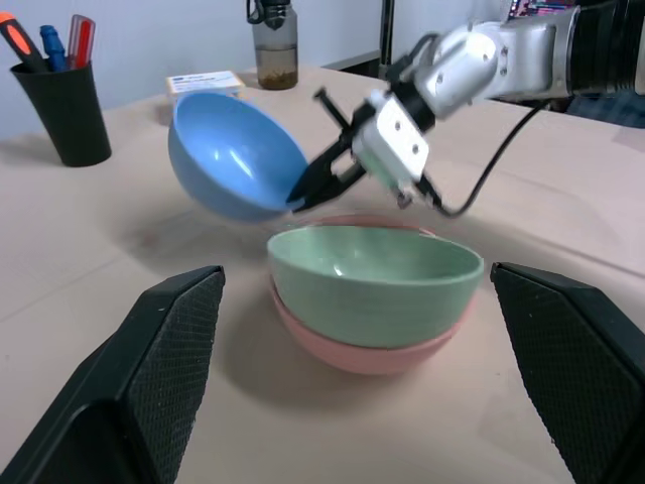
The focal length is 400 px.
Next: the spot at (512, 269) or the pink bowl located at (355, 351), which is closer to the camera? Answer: It looks like the spot at (512, 269) is nearer.
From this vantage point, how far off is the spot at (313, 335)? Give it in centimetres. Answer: Depth: 22.1 cm.
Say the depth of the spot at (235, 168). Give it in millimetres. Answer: Roughly 369 mm from the viewpoint.
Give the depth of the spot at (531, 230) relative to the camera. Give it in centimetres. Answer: Close to 39.6 cm.
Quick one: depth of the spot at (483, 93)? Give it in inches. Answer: That's 12.2 in.
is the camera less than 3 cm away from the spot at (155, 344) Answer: nope
